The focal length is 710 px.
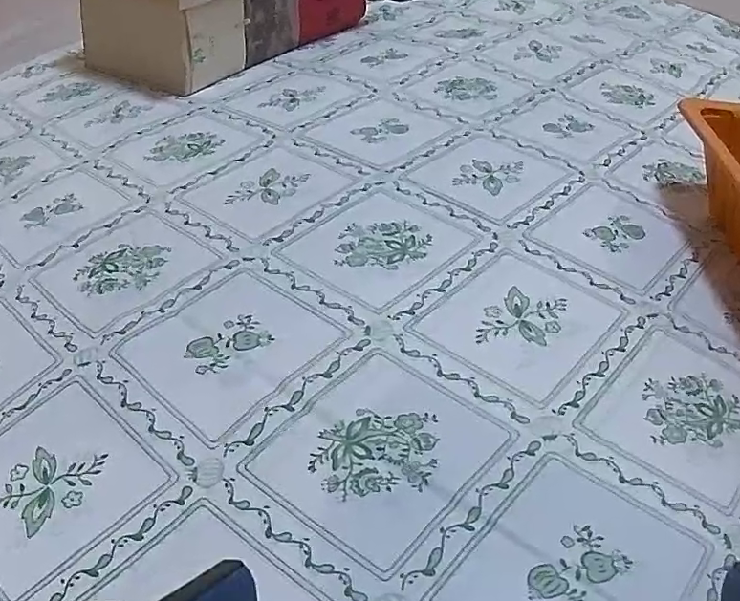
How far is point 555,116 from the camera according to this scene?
486mm

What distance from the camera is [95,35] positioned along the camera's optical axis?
0.550 metres

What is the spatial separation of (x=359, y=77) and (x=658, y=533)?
0.405 metres

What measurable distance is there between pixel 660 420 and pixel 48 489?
0.794ft

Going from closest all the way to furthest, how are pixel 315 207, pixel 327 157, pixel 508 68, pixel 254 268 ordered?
pixel 254 268 < pixel 315 207 < pixel 327 157 < pixel 508 68

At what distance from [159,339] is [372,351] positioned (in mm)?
94

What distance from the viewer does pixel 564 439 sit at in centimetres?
26.2

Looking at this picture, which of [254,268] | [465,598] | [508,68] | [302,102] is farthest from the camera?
[508,68]

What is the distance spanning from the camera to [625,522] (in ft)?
0.759

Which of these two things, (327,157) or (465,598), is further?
(327,157)

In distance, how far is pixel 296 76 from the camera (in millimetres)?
530

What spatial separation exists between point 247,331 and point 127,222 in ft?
0.397

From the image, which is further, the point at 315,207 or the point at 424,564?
the point at 315,207

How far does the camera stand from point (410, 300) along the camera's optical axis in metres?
0.326

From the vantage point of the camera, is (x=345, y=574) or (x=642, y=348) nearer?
(x=345, y=574)

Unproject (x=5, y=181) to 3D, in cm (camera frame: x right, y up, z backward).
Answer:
(-23.9, 8.3, -41.9)

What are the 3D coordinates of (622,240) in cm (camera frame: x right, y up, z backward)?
(13.4, 3.5, -36.8)

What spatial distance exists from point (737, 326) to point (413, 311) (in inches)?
6.22

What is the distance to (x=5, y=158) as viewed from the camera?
44.5 cm

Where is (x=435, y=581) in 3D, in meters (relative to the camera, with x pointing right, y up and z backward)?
(0.019, -0.090, -0.217)

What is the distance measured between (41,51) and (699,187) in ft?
1.934

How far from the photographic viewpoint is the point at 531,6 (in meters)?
0.667

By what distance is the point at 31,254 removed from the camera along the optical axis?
35.6cm
